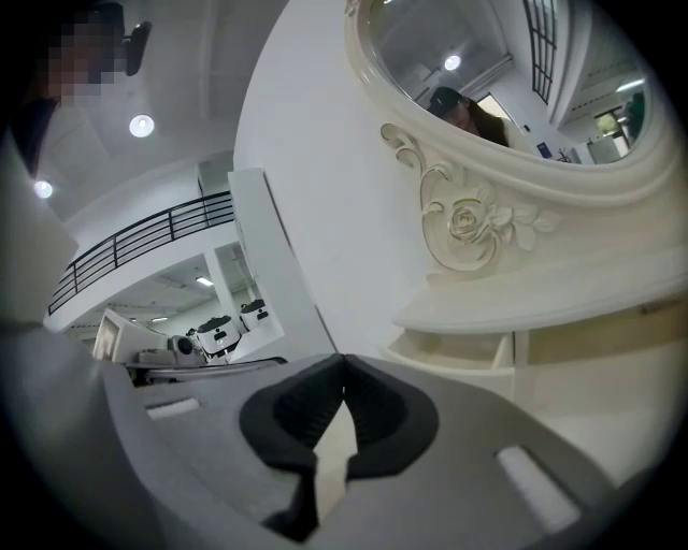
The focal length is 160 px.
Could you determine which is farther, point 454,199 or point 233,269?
point 233,269

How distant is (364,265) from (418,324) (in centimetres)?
32.3

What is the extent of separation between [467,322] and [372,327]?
471 mm

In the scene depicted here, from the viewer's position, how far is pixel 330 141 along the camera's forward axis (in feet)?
1.366

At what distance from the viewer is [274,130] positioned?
674 millimetres

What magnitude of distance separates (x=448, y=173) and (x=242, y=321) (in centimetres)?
278.4

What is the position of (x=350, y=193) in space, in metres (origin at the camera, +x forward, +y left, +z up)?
(0.441, -0.016, 0.231)

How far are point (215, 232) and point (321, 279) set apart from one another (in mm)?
3004

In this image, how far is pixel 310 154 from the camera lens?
0.520 meters

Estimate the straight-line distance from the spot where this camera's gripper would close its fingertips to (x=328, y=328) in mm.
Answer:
925

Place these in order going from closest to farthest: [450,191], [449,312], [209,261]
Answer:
[449,312], [450,191], [209,261]

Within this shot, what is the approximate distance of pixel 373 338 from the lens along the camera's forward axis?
0.611m

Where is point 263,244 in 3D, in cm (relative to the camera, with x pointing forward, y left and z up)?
(92.8, 50.3, 18.1)

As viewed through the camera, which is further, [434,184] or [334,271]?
[334,271]

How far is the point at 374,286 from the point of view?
1.640 ft

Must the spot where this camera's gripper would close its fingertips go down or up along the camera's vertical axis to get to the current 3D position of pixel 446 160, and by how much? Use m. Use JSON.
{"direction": "up", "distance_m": 0.225}

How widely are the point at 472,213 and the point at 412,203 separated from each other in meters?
0.145

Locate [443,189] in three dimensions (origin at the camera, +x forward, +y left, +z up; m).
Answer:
(0.223, -0.159, 0.137)

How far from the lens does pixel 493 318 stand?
0.121 meters

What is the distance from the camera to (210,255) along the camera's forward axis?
7.904 feet

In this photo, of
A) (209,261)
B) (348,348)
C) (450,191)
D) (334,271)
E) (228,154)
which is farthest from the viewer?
(228,154)

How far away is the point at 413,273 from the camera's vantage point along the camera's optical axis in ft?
1.209

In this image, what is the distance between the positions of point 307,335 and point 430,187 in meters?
0.971

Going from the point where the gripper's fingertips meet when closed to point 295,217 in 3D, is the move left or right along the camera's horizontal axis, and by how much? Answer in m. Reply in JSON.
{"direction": "left", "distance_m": 0.261}

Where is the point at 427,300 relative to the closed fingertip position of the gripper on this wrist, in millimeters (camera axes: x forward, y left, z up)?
(162, -152, 6)

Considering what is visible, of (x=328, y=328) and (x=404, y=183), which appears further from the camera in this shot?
(x=328, y=328)

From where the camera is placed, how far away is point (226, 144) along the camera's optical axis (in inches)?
106.18
